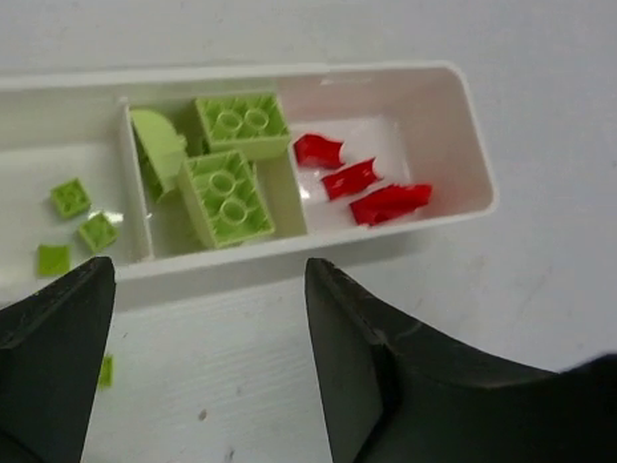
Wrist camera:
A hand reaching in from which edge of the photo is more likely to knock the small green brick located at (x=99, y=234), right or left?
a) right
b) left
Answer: b)
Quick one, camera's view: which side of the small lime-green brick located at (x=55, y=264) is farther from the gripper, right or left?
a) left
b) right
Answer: a)
